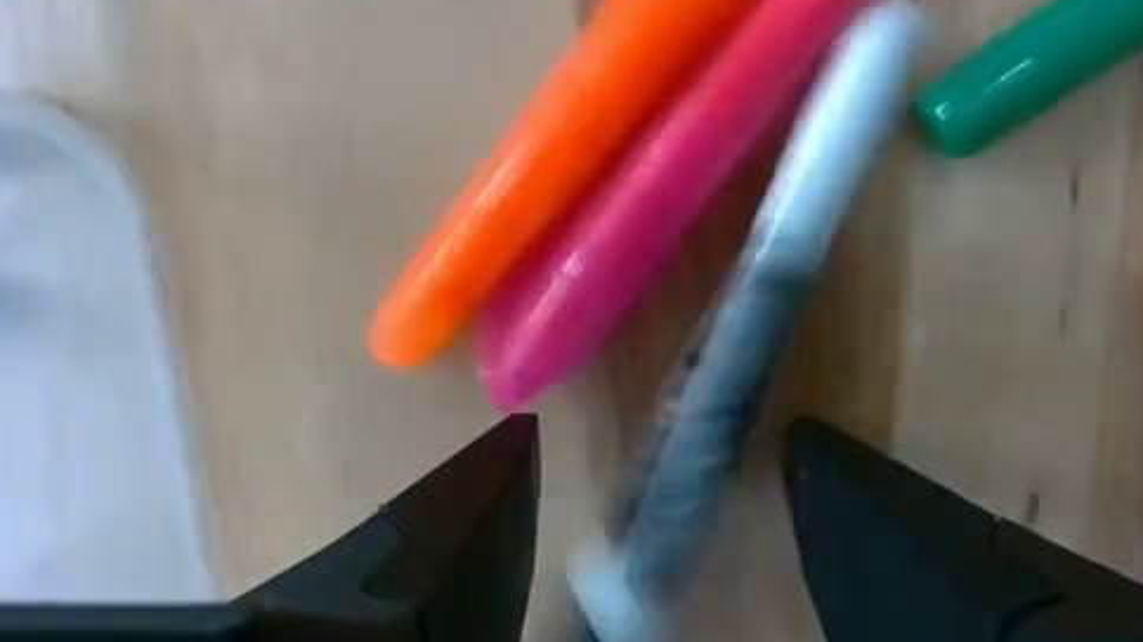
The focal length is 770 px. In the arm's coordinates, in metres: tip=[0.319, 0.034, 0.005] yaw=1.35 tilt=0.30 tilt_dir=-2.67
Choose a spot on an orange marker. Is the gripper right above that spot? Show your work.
Orange marker: at (584, 107)
Spot straight below the gripper: (681, 460)
Gap right in the image ≈ -0.012 m
Gap up in the image ≈ 0.048 m
Image right, in the arm's axes = (cos(yaw), sin(yaw)) = (cos(1.35), sin(1.35)) = (0.219, 0.976)
Image up, in the arm's axes = (-sin(yaw), cos(yaw)) = (-0.976, 0.219)
Move = gap right · image right + gap up · image up = -0.012 · (0.219, 0.976) + 0.048 · (-0.976, 0.219) = (-0.049, -0.001) m
Goal = tip + move = (0.319, 0.034) + (-0.049, -0.001) = (0.270, 0.033) m
Length of the move = √((-0.049)² + (-0.001)²) = 0.049 m
Lined up (within 0.02 m)? 0.049 ≥ 0.02, so no
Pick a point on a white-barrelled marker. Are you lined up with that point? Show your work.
White-barrelled marker: at (759, 298)
Spot straight below the gripper: (681, 460)
Gap right in the image ≈ 0.010 m
Gap up in the image ≈ 0.024 m
Image right, in the arm's axes = (cos(yaw), sin(yaw)) = (cos(1.35), sin(1.35)) = (0.219, 0.976)
Image up, in the arm's axes = (-sin(yaw), cos(yaw)) = (-0.976, 0.219)
Move = gap right · image right + gap up · image up = 0.010 · (0.219, 0.976) + 0.024 · (-0.976, 0.219) = (-0.021, 0.015) m
Goal = tip + move = (0.319, 0.034) + (-0.021, 0.015) = (0.298, 0.049) m
Length of the move = √((-0.021)² + 0.015²) = 0.026 m
Lined up (within 0.02 m)? 0.026 ≥ 0.02, so no
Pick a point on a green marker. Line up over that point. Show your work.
Green marker: at (1127, 1)
Spot straight below the gripper: (681, 460)
Gap right in the image ≈ 0.050 m
Gap up in the image ≈ 0.057 m
Image right, in the arm's axes = (cos(yaw), sin(yaw)) = (cos(1.35), sin(1.35)) = (0.219, 0.976)
Image up, in the arm's axes = (-sin(yaw), cos(yaw)) = (-0.976, 0.219)
Move = gap right · image right + gap up · image up = 0.050 · (0.219, 0.976) + 0.057 · (-0.976, 0.219) = (-0.045, 0.061) m
Goal = tip + move = (0.319, 0.034) + (-0.045, 0.061) = (0.274, 0.095) m
Length of the move = √((-0.045)² + 0.061²) = 0.076 m
Lined up already (within 0.02 m)? 0.076 ≥ 0.02, so no
